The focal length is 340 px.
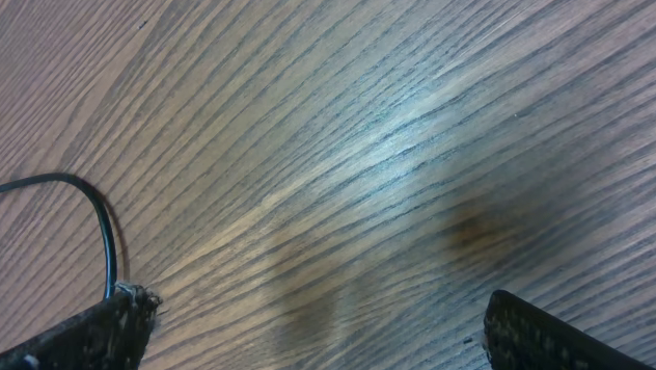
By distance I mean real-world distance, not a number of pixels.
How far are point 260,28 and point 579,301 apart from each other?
6.89 inches

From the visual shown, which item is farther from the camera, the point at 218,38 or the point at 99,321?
the point at 218,38

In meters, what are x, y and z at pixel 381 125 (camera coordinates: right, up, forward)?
(0.023, 0.025, 0.143)

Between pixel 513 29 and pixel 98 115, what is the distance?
219 mm

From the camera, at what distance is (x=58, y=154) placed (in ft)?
0.683

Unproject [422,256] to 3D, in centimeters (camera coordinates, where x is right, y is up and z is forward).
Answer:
(3.9, -2.9, 13.9)

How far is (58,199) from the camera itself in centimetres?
20.9

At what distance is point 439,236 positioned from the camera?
0.447ft

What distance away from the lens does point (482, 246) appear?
0.431ft

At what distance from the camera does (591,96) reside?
0.391ft

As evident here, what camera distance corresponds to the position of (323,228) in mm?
152

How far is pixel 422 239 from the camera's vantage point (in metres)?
0.138

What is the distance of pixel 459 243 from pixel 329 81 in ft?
0.289

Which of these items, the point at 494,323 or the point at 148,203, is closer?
the point at 494,323

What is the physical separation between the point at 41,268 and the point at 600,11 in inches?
12.61

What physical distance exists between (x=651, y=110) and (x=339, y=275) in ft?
0.420

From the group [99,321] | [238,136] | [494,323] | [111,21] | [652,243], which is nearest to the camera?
[99,321]

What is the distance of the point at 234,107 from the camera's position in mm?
166

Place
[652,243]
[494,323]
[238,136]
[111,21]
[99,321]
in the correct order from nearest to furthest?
[99,321] < [494,323] < [652,243] < [238,136] < [111,21]

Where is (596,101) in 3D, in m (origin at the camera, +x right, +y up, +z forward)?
(0.095, 0.030, 0.119)

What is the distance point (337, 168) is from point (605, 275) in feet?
0.348

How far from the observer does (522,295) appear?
0.417 feet
